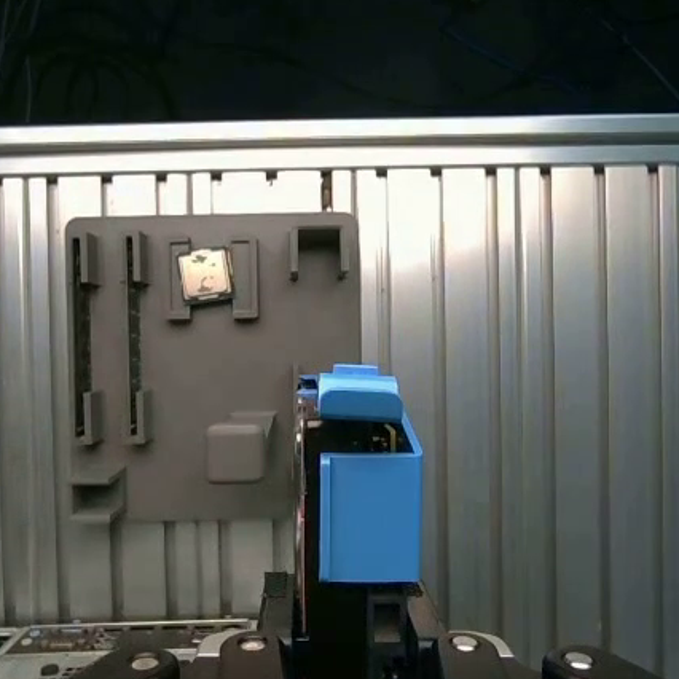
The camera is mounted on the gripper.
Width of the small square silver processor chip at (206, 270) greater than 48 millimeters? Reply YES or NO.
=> NO
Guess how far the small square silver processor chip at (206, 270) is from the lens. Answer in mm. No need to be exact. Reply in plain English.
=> Close to 434 millimeters.
